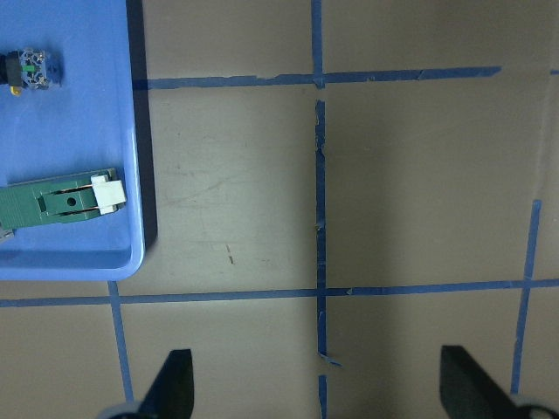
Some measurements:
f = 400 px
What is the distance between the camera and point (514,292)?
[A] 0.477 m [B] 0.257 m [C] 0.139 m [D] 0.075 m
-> A
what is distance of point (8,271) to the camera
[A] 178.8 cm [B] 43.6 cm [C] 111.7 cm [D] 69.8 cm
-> B
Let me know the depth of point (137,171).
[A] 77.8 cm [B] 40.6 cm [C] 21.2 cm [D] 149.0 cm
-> B
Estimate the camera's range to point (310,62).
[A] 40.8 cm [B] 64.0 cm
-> A
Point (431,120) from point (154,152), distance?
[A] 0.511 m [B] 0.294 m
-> B
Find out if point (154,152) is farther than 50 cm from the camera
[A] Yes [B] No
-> B
